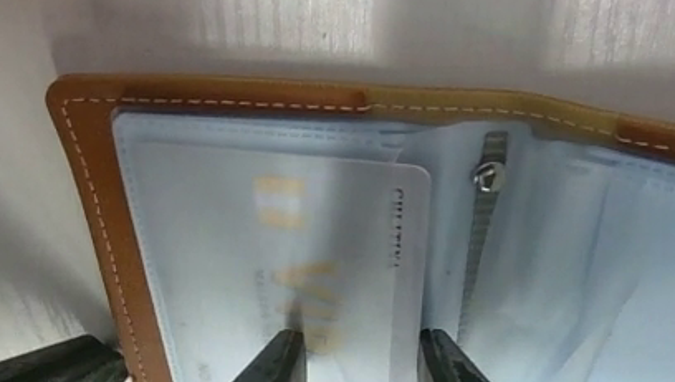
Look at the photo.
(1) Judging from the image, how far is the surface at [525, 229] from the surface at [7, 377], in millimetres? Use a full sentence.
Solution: As the crow flies, the surface at [525, 229] to the surface at [7, 377] is 109 millimetres.
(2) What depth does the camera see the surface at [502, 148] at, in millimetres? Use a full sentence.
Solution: The surface at [502, 148] has a depth from the camera of 125 millimetres.
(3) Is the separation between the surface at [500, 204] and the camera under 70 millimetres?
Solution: No.
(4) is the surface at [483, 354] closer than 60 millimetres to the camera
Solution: No.
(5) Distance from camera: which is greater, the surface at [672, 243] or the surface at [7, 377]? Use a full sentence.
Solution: In this photo, of the surface at [672, 243] and the surface at [7, 377], the more distant one is the surface at [7, 377].
